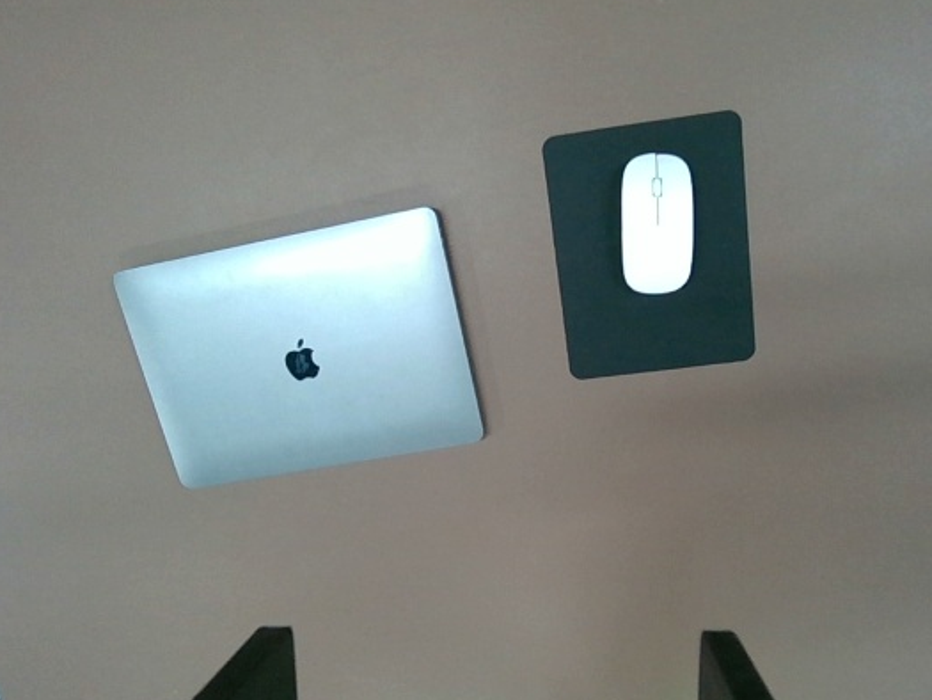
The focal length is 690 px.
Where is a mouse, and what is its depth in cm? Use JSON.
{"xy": [659, 176], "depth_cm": 55.7}
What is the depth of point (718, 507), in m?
0.648
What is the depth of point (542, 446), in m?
0.643
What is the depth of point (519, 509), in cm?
66.1
